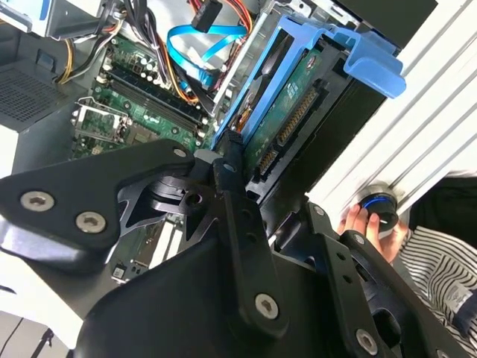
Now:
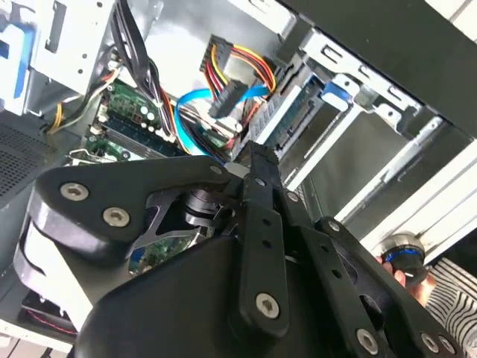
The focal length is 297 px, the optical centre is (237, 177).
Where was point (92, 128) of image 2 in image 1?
[98, 77]
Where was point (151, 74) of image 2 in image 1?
[149, 21]
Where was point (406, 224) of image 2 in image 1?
[380, 175]
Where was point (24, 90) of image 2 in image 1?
[47, 14]
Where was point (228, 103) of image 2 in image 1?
[206, 15]
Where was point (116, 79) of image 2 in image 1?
[119, 33]
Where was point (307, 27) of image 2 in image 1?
out of view
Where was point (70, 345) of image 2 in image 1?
hidden
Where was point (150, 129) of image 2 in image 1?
[149, 78]
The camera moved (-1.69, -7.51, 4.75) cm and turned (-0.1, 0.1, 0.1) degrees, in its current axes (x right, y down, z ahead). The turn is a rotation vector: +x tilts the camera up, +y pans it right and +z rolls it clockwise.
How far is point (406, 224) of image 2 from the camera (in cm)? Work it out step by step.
Match in image 1: (380, 175)
Lens distortion: small
With the camera's turn undone = (380, 175) rotated by (0.1, -0.1, -0.1) degrees = (379, 174)
Disparity in y = 174 − 224 = -50 px
Pixels from centre = 174 − 177 = -3 px
Depth = (focal length × move down − pixels from centre × move ahead) ÷ disparity = (297 × (-7.51) − (-3) × 4.75) ÷ (-50) = (-2230.47 − (-14.25)) ÷ (-50) = -2216.22 ÷ (-50) = 44.3 cm
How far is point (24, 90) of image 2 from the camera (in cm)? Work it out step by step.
Match in image 1: (47, 14)
Lens distortion: small
With the camera's turn undone = (47, 14) rotated by (0.1, -0.1, -0.1) degrees = (46, 13)
Disparity in y = 13 − 90 = -77 px
Pixels from centre = 13 − 177 = -164 px
Depth = (focal length × move down − pixels from centre × move ahead) ÷ disparity = (297 × (-7.51) − (-164) × 4.75) ÷ (-77) = (-2230.47 − (-779)) ÷ (-77) = -1451.47 ÷ (-77) = 18.9 cm
